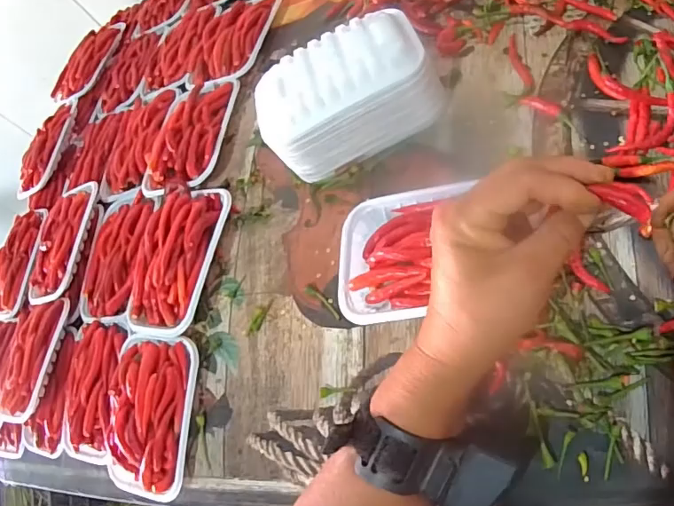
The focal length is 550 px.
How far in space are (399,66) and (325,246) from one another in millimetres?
146

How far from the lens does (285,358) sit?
0.409 meters

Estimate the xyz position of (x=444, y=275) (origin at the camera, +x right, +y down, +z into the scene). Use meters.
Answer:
(0.052, 0.011, 0.262)

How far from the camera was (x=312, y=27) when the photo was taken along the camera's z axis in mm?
546

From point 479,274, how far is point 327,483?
5.90 inches

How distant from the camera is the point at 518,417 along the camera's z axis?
310mm

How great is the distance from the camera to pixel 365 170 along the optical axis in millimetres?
439

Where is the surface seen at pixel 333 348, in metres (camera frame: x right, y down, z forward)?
(-0.003, 0.068, 0.391)

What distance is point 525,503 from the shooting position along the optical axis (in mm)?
287

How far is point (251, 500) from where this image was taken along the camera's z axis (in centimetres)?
38.1

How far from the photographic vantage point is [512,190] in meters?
0.243

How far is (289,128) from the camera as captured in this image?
1.324ft

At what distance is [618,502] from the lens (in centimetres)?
26.4

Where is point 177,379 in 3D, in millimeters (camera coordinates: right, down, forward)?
(-134, 94, 427)
